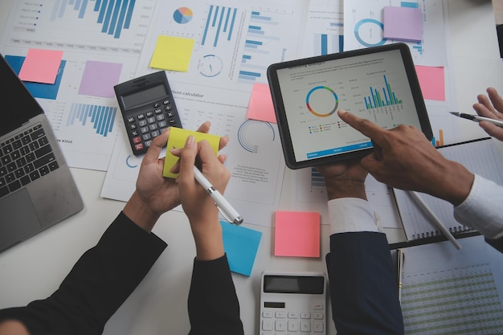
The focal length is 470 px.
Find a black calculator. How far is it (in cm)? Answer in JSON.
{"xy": [146, 109], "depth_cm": 83.2}
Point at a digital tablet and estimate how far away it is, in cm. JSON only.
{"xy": [345, 90], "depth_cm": 74.3}
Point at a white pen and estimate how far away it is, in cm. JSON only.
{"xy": [218, 198], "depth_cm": 62.9}
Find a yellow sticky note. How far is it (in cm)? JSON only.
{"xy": [180, 142], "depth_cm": 71.8}
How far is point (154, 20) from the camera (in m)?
0.899
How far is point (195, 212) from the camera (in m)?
0.662
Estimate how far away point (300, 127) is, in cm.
73.6
